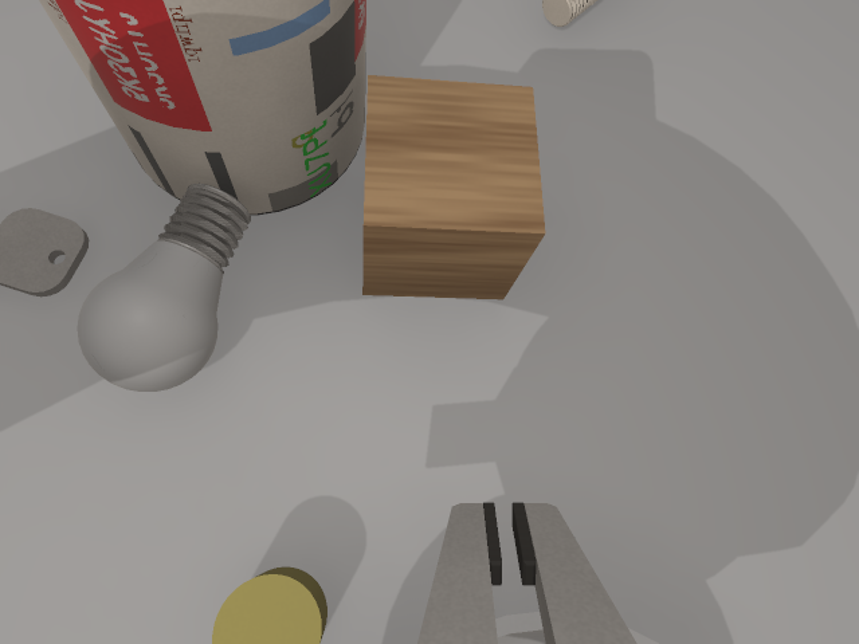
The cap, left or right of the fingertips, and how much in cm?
left 4.4 centimetres
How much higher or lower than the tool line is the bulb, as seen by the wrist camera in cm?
up 3.5 centimetres
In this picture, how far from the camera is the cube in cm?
12.5 centimetres
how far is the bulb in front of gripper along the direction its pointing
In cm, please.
2.3 centimetres
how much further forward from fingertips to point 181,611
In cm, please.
0.6 centimetres
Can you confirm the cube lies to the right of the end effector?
no
